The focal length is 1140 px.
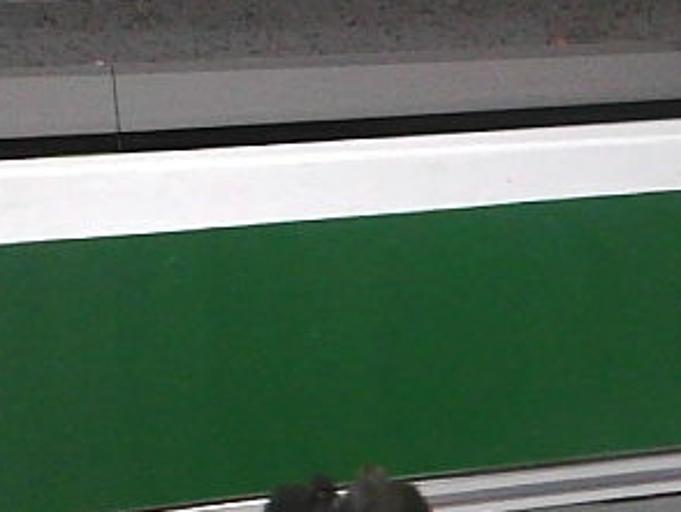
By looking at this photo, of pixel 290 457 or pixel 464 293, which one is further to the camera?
pixel 464 293

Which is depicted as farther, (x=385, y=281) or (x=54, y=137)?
(x=54, y=137)

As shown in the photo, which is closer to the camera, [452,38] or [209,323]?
[209,323]

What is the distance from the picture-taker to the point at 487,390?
0.411 meters

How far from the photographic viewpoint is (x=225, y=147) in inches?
26.76

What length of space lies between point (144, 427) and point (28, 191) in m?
0.273

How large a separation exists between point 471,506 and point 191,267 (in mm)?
153

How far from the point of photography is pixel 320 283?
45.7 centimetres

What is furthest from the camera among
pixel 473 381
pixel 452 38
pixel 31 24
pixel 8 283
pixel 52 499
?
pixel 452 38

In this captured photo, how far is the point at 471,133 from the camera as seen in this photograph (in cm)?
69.4

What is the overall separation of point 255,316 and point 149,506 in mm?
99

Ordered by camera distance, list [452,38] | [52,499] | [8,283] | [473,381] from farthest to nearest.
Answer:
1. [452,38]
2. [8,283]
3. [473,381]
4. [52,499]

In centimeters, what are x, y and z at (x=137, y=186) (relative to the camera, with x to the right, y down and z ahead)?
(-11.2, -3.8, 63.4)

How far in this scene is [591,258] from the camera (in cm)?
47.5

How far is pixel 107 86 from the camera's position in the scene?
64.1cm

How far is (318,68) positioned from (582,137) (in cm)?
16.7

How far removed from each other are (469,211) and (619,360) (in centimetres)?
10.5

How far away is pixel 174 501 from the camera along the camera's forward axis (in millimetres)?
365

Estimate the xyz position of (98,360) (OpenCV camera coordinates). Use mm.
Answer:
(-89, 38, 417)

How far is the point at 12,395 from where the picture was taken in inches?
15.77

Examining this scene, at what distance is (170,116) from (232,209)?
8.1 centimetres

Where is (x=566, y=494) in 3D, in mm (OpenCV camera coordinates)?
(78, 83, 393)

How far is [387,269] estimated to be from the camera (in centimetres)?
46.5
